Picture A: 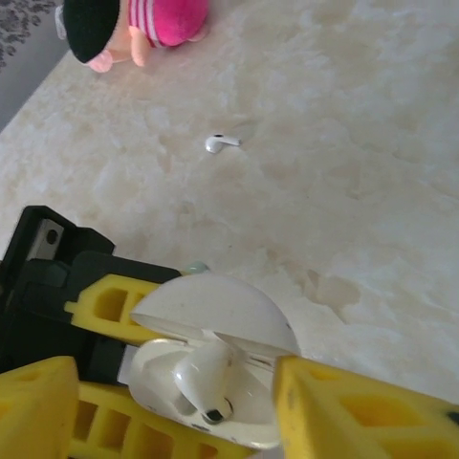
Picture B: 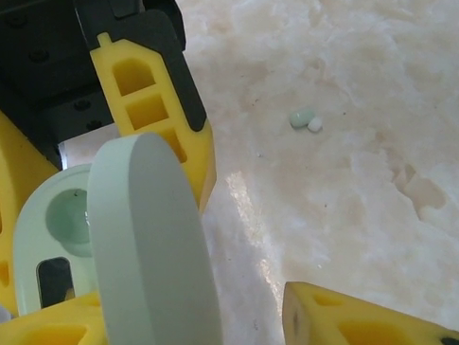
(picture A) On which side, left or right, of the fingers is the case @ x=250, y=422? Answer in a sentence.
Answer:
To reach the case @ x=250, y=422, the hand has to go right.
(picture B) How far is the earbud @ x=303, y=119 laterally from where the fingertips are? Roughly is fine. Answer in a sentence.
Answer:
The left/right displacement of the earbud @ x=303, y=119 relative to the tool tip is 8 cm right.
